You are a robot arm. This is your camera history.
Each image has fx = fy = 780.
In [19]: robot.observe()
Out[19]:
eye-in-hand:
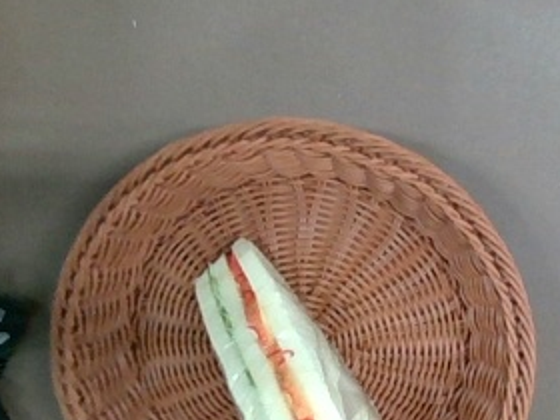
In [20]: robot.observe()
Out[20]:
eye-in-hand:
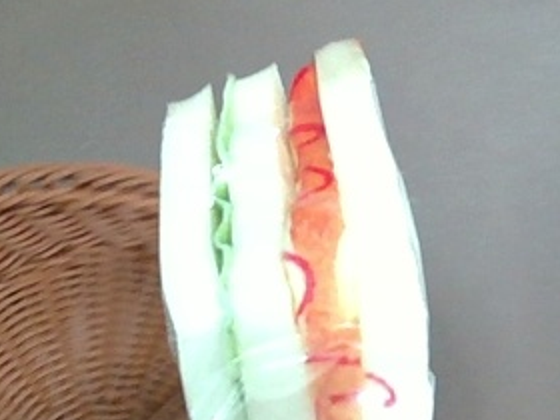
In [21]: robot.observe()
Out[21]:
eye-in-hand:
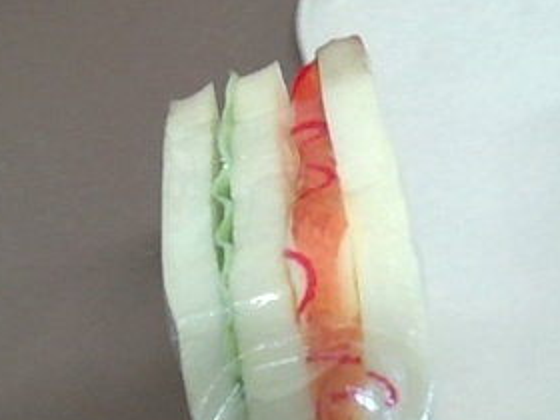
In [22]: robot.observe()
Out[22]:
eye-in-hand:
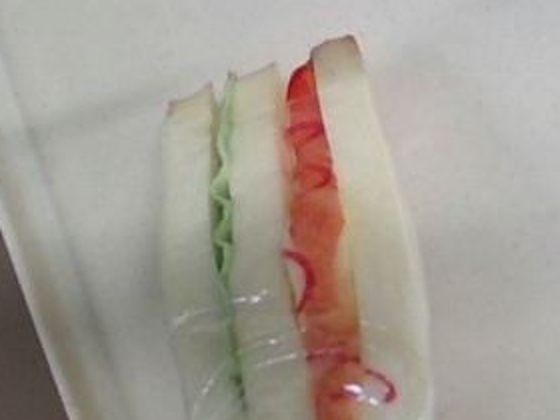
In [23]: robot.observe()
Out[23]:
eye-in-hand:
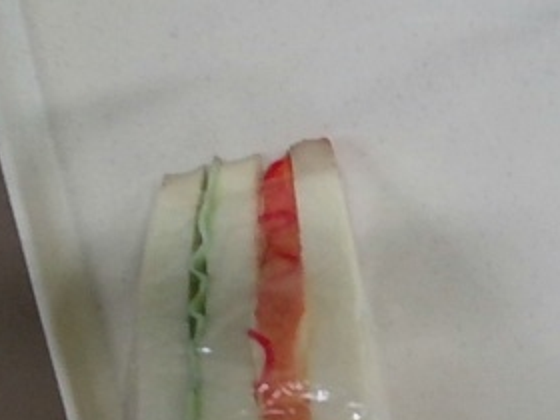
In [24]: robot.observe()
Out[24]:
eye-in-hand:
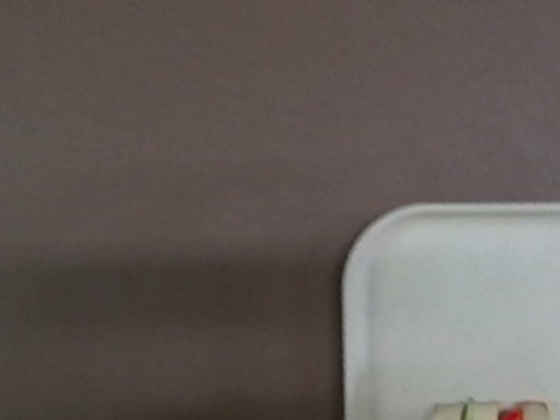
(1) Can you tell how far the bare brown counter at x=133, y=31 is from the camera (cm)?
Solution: 33.4 centimetres
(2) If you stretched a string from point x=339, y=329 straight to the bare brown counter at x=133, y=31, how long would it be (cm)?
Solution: 15.0 centimetres
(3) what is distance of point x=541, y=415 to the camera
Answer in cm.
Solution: 30.3 centimetres
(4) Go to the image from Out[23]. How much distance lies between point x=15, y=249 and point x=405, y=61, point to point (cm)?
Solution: 11.8 centimetres
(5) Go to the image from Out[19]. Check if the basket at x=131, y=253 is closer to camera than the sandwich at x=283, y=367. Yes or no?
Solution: No
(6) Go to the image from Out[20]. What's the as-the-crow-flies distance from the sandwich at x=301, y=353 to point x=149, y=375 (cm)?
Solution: 25.3 centimetres
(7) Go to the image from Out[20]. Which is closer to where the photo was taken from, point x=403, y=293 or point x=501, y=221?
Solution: Point x=403, y=293
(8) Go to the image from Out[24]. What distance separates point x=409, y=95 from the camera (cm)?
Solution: 31.5 centimetres
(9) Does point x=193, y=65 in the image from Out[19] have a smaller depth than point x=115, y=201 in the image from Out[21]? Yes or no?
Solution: No
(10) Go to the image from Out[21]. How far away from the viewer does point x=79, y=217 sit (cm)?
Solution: 34.0 centimetres
